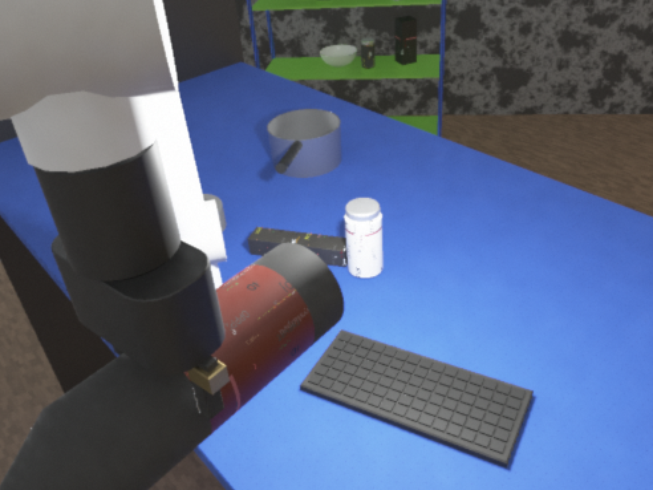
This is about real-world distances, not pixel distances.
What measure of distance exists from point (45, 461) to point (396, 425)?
539mm

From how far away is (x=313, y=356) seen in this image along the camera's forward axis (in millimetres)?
957

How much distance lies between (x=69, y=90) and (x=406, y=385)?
685 millimetres

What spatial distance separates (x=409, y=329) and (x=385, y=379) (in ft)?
0.416

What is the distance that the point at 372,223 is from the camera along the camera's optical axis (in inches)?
40.82

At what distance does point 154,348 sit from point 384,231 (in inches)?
34.78

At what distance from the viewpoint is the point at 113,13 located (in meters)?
0.273

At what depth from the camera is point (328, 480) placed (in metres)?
0.779

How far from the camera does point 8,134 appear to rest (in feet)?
5.649

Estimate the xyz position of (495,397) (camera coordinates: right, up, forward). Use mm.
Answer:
(231, -209, 845)

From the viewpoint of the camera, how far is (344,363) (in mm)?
918

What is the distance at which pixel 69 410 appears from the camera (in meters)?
0.396

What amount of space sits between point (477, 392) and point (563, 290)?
11.58 inches

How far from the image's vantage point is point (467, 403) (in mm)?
841

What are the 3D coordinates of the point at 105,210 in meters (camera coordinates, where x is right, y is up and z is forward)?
(-0.119, 0.018, 0.335)

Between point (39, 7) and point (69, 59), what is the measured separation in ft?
0.078

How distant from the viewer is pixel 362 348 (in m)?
0.940

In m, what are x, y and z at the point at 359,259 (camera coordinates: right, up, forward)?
(0.057, -0.026, 1.077)
